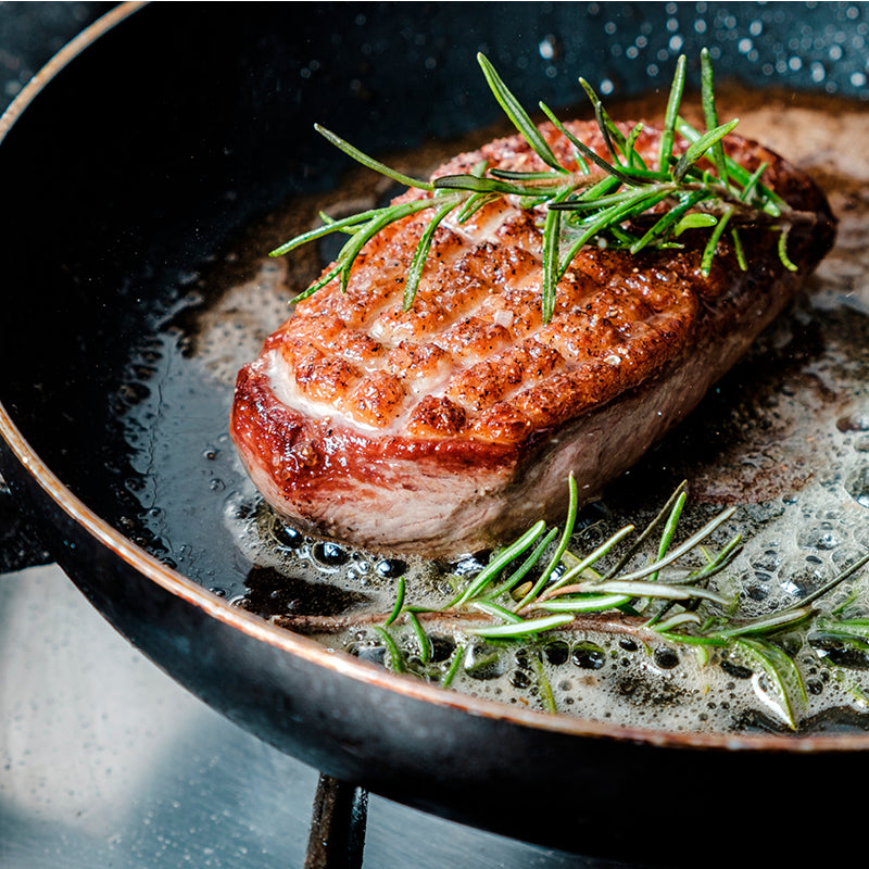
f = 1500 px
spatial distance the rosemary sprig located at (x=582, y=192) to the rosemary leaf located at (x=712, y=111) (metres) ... 0.03
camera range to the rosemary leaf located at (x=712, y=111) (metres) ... 0.31
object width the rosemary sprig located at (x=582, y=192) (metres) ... 0.05
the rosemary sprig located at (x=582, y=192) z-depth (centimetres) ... 30
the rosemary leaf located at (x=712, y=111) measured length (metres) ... 0.03
